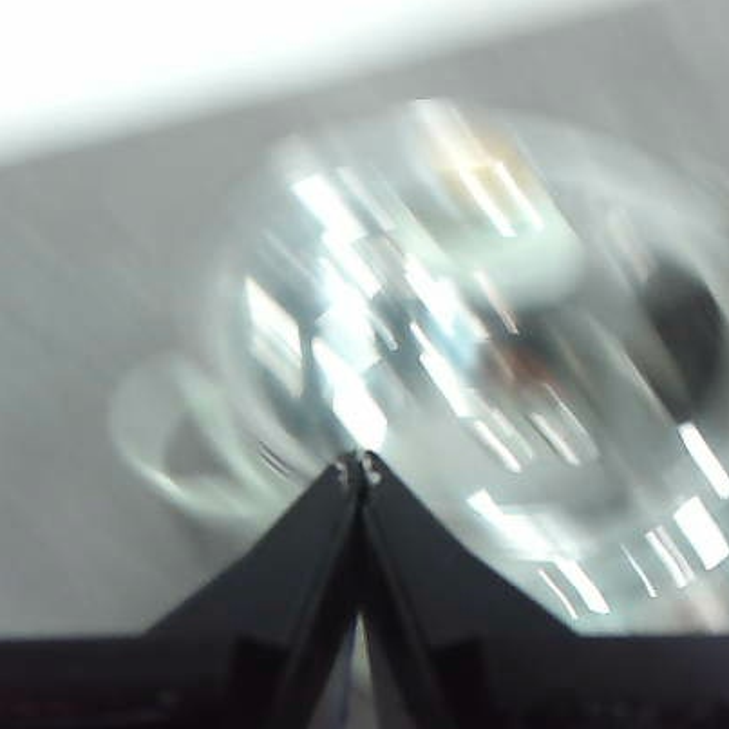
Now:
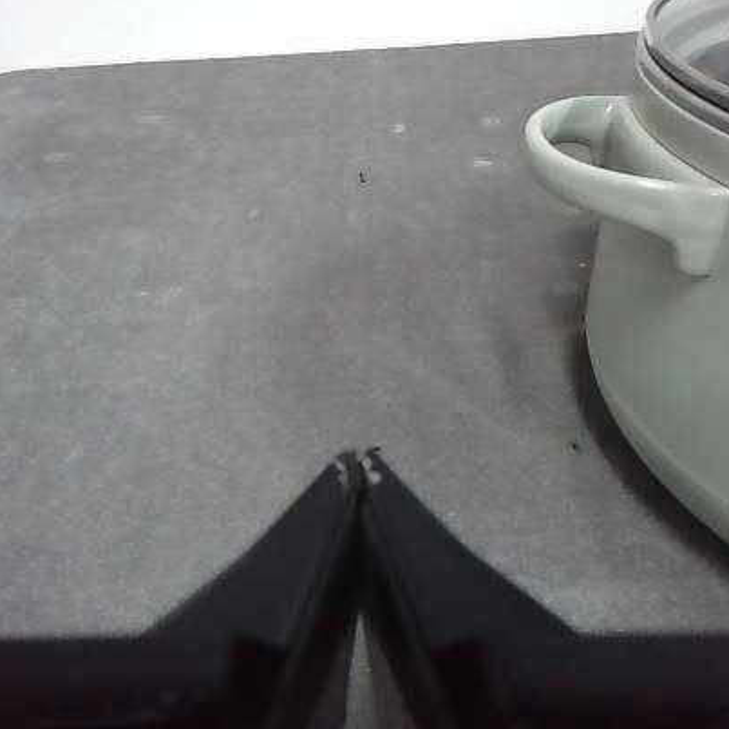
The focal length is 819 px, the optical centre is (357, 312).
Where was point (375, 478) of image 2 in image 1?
on the gripper
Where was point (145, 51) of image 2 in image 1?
out of view
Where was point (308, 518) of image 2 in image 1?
on the gripper
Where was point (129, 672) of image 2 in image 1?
on the gripper
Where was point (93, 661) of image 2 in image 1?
on the gripper
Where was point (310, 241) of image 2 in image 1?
out of view
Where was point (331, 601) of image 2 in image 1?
on the gripper
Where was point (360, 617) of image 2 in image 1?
on the gripper
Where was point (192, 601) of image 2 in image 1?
on the gripper
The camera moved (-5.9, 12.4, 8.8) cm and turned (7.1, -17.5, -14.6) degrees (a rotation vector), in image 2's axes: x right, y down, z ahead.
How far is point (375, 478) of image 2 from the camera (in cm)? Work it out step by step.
Match in image 1: it moves with the camera, so can't triangulate
Depth ≈ 11.8 cm
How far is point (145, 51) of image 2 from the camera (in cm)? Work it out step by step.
Match in image 1: out of view, so can't triangulate
Depth ≈ 75.2 cm
